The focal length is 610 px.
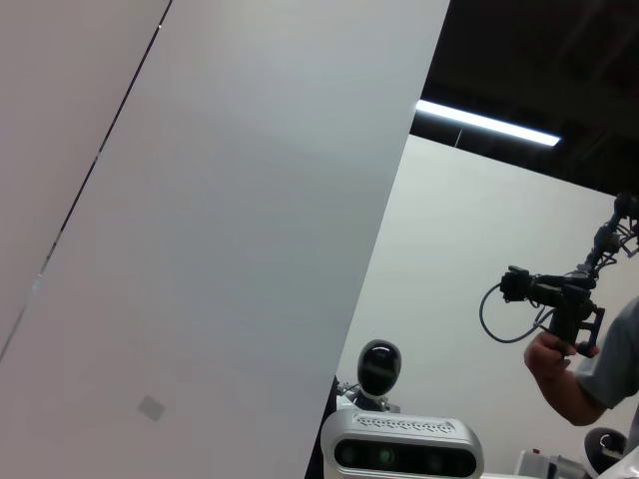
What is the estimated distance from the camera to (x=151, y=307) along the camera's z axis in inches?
30.65

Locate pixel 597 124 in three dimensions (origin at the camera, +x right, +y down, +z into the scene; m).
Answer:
(1.936, -0.804, 4.175)

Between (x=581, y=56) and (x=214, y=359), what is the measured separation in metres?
3.547

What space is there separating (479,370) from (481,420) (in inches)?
9.88

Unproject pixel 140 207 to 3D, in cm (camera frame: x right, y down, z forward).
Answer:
(-23.1, -4.7, 81.7)

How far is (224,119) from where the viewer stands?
86.4 centimetres

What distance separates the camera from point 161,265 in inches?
31.31

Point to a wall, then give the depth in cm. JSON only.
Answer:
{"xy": [219, 220], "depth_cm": 81.9}

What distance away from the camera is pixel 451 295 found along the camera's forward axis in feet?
10.949

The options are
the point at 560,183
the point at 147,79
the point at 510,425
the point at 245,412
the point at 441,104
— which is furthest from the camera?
the point at 441,104

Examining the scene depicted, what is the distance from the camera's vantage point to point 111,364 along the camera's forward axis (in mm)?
755

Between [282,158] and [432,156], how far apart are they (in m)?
2.911

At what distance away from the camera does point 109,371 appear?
0.752m

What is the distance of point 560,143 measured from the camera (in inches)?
179.35

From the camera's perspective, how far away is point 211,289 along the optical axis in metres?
0.790

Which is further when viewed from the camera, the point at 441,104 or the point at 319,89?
the point at 441,104

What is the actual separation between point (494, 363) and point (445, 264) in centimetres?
58.5

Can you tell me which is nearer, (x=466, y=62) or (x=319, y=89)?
(x=319, y=89)
